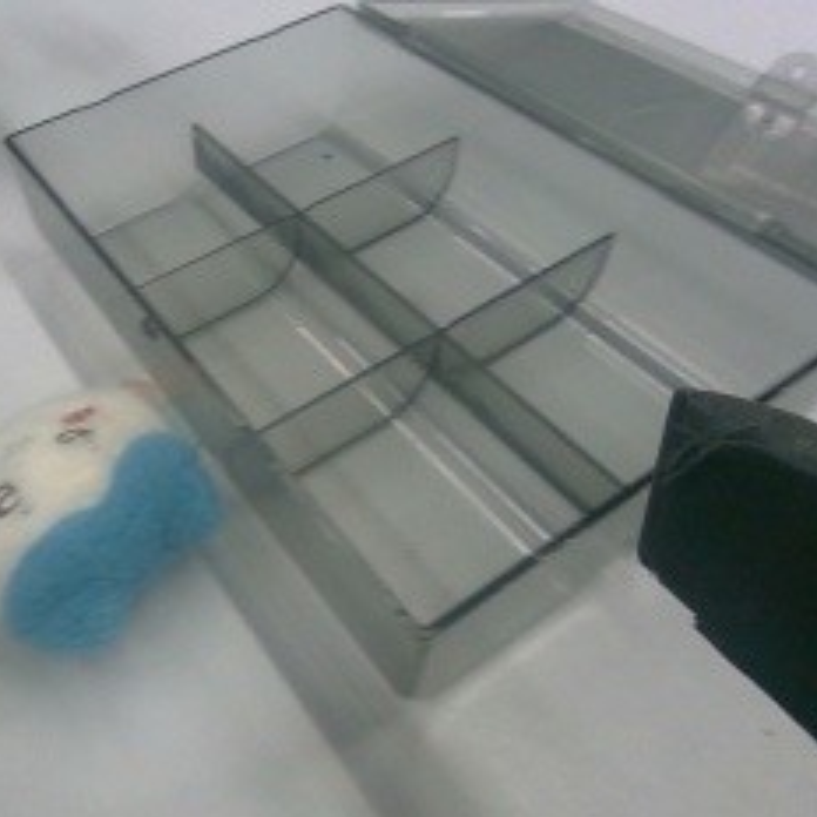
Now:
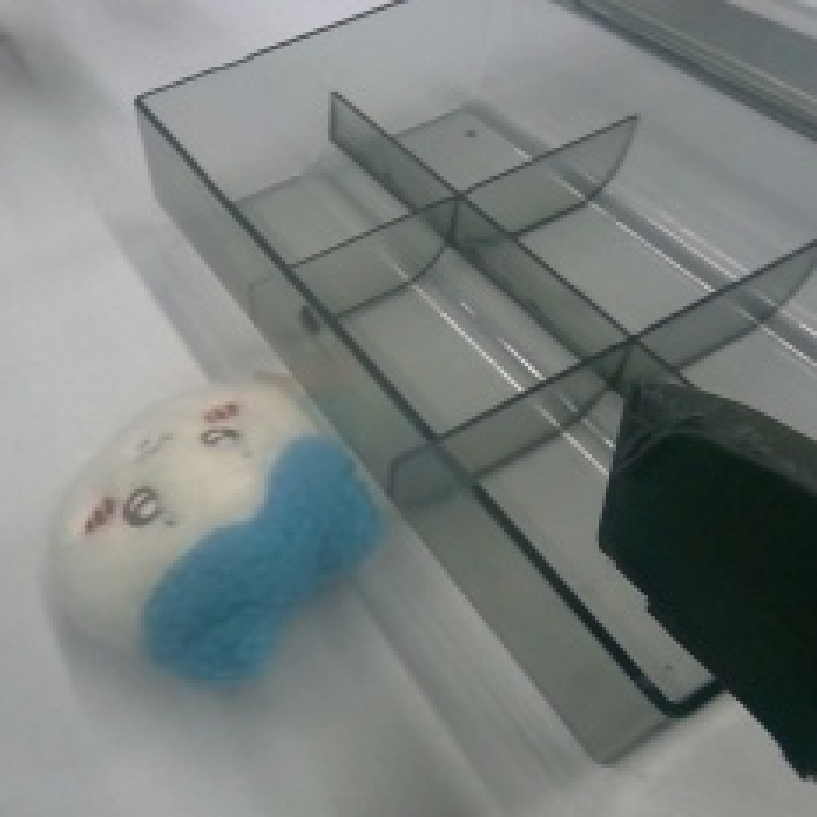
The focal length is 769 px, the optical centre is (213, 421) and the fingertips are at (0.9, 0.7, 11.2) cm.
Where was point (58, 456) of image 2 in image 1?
out of view
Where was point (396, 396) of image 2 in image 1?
[223, 396]
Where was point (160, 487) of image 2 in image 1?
[18, 482]
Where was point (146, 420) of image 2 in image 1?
[11, 426]
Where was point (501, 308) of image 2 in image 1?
[341, 311]
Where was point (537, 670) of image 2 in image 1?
[356, 623]
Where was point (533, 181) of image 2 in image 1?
[372, 198]
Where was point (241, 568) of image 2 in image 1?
[86, 547]
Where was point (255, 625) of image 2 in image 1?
[103, 597]
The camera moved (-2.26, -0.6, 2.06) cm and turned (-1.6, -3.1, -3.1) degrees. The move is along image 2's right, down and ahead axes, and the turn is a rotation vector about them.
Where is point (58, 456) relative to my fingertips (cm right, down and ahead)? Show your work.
In image 1: out of view, so can't triangulate
Depth by eye ~ 19.2 cm
Right of the camera = (x - centre x) * depth / focal length = (58 - 213) * 19.2 / 769 = -3.9 cm
Down from the camera = (y - centre y) * depth / focal length = (456 - 421) * 19.2 / 769 = 0.9 cm
Offset = (right, down, depth) - fingertips = (-3.9, 0.9, 19.2) - (0.9, 0.7, 11.2) = (-4.8, 0.2, 8.0) cm
If I closed now, would that point be between the fingertips? no
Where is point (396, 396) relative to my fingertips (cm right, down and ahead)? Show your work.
In image 1: (223, 396)
Lens distortion: small
With the camera's turn undone = (223, 396) rotated by (1.6, 3.1, 3.1) degrees = (267, 376)
Disparity in x = 267 - 396 = -129 px
Pixels from centre = 267 - 213 = 54 px
Depth = (focal length * move right - pixels from centre * move ahead) / disparity = (769 * (-2.26) - 54 * 2.06) / (-129) = (-1737.94 - 111.24) / (-129) = -1849.18 / (-129) = 14.3 cm
Right of the camera = (x - centre x) * depth / focal length = (396 - 213) * 14.3 / 769 = 3.4 cm
Down from the camera = (y - centre y) * depth / focal length = (396 - 421) * 14.3 / 769 = -0.5 cm
Offset = (right, down, depth) - fingertips = (3.4, -0.5, 14.3) - (0.9, 0.7, 11.2) = (2.5, -1.2, 3.1) cm
If I closed now, would that point be between the fingertips? no
